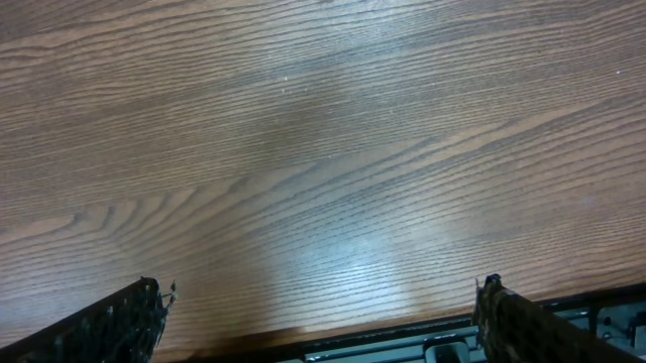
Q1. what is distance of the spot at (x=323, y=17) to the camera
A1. About 271 millimetres

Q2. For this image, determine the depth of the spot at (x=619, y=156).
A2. About 304 millimetres

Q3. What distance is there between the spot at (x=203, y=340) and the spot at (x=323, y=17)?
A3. About 368 millimetres

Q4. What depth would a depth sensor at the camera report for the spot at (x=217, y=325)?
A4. About 373 millimetres

